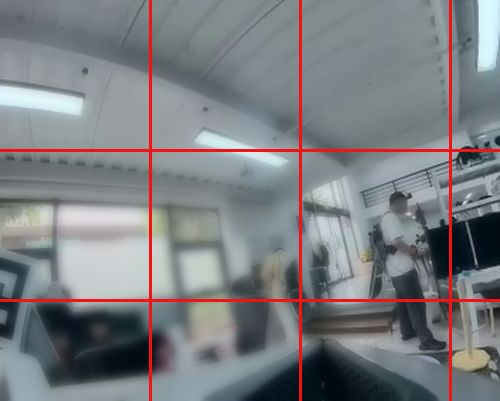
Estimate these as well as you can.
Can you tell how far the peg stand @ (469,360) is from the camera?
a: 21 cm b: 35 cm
b
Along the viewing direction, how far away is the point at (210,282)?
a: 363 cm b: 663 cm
a
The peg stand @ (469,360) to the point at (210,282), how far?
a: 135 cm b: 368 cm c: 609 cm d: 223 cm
b
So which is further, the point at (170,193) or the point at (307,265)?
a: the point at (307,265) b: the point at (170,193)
a
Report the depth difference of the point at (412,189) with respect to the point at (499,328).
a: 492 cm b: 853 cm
a
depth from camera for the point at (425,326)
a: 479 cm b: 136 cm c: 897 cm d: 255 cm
b
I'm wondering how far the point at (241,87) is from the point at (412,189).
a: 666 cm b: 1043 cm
a
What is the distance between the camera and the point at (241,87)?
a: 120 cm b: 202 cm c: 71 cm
b
